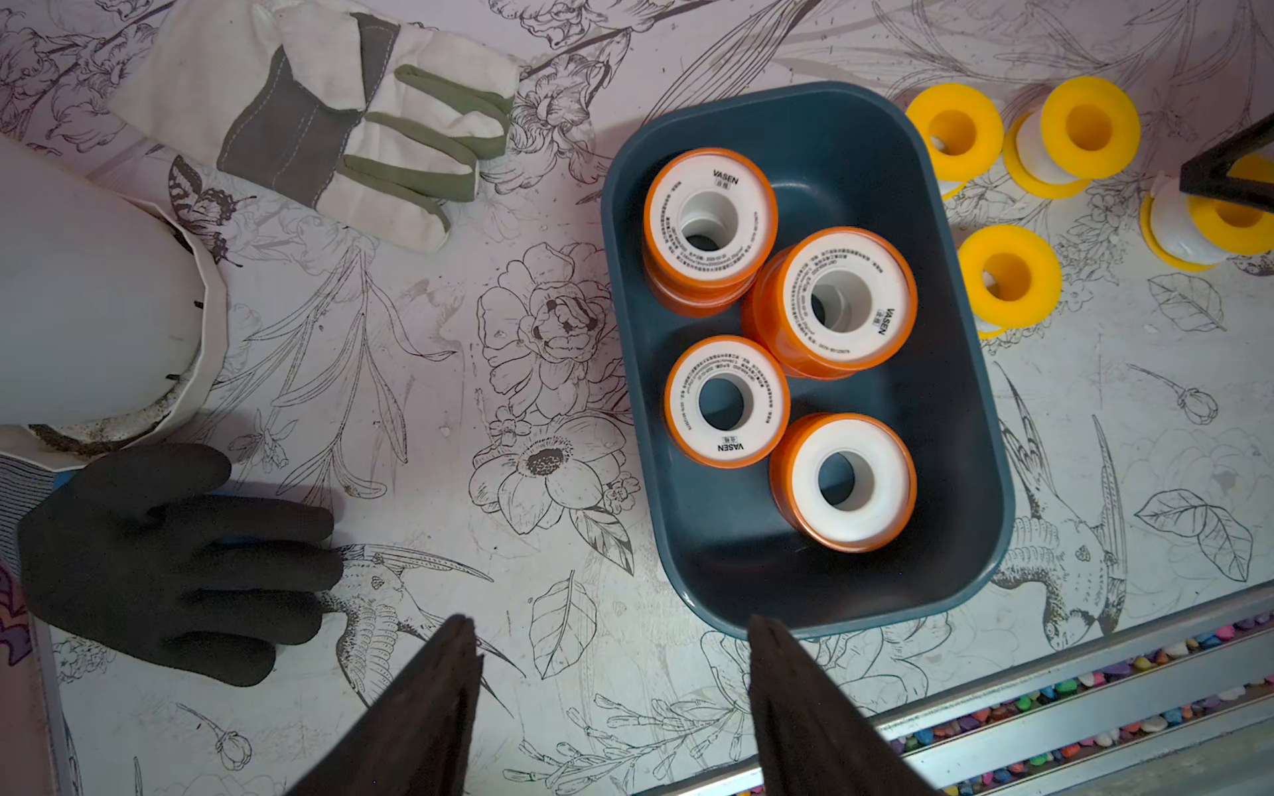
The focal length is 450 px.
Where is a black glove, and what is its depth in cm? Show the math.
Pixel: (135, 576)
Edge pixels: (139, 657), (216, 451)
Span in the image = √((216 − 139)² + (657 − 451)²) = 220 px
Real span ≈ 11.9 cm
Depth = focal length × real span ÷ span in the image = 450 × 11.9 ÷ 220 = 24.3 cm
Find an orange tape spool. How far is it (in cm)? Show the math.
Pixel: (856, 526)
Edge pixels: (770, 483), (916, 483)
Span in the image = 916 − 770 = 146 px
Real span ≈ 7.6 cm
Depth = focal length × real span ÷ span in the image = 450 × 7.6 ÷ 146 = 23.4 cm
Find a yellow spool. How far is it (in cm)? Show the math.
Pixel: (1006, 253)
Edge pixels: (997, 225), (1027, 326)
Span in the image = √((1027 − 997)² + (326 − 225)²) = 105 px
Real span ≈ 5.8 cm
Depth = focal length × real span ÷ span in the image = 450 × 5.8 ÷ 105 = 24.9 cm
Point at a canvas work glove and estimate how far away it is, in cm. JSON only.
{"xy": [352, 109], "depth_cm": 30.0}
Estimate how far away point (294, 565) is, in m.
0.258
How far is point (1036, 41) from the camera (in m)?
0.297
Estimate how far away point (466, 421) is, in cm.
28.6
